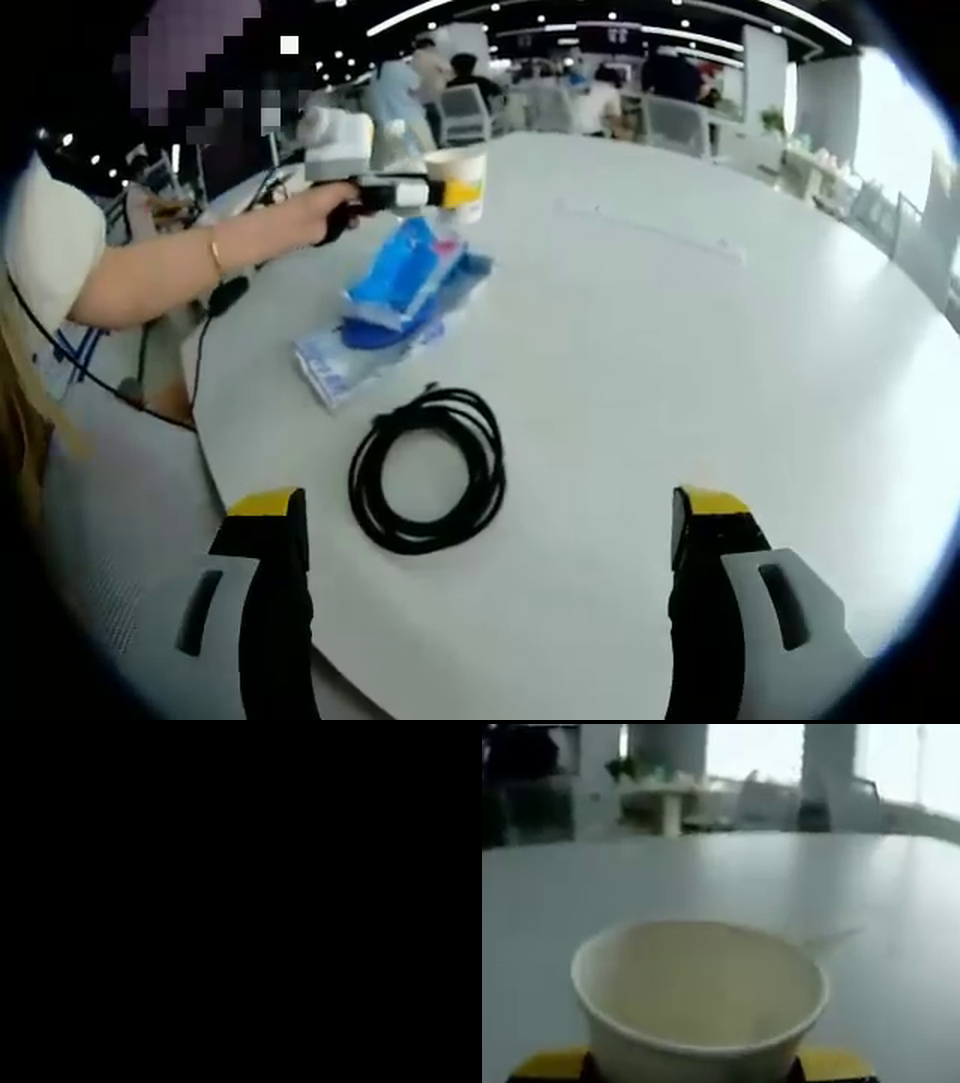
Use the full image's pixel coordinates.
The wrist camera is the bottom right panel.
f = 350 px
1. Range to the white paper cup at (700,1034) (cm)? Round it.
about 12 cm
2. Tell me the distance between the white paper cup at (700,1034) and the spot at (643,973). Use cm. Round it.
about 3 cm
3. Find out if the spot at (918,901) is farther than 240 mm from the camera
yes
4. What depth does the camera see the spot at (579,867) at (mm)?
about 575 mm
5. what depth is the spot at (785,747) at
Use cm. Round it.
about 315 cm
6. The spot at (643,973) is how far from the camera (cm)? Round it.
about 11 cm
